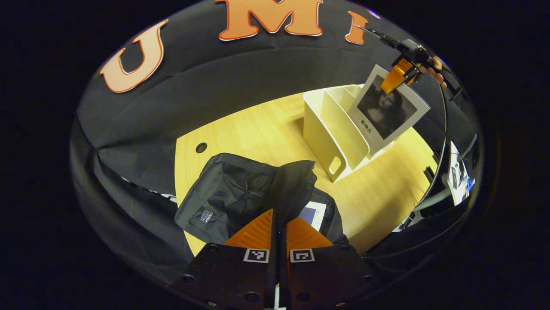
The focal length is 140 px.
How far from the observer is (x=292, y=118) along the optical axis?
0.547 meters

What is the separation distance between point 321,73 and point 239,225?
0.737 meters

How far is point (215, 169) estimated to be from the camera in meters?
0.365

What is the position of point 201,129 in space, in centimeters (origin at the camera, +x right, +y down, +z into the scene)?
(-34.4, -15.1, 57.0)

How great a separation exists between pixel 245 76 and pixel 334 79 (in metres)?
0.461

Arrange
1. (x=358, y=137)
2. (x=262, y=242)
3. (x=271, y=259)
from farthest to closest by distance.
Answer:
(x=358, y=137)
(x=262, y=242)
(x=271, y=259)

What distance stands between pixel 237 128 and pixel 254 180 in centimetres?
29.8

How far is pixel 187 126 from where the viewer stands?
511 millimetres

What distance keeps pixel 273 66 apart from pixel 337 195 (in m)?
0.552

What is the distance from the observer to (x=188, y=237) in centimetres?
31.4

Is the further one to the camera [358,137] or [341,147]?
[341,147]

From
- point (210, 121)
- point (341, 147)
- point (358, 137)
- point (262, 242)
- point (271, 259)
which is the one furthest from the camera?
point (210, 121)

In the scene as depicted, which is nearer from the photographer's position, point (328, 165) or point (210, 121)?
point (328, 165)

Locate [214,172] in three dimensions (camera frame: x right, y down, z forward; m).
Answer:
(-0.170, 0.046, 0.362)

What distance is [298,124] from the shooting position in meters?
0.526

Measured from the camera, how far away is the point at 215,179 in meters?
0.351

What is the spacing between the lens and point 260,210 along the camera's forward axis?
30.7 centimetres

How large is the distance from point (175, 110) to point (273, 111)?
16.71 inches

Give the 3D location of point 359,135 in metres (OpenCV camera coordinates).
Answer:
(0.224, -0.066, 0.306)

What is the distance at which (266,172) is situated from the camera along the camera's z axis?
0.370 meters

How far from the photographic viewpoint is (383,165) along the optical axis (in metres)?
0.394

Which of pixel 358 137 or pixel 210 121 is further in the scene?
pixel 210 121

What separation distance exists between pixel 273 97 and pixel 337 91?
0.310 metres
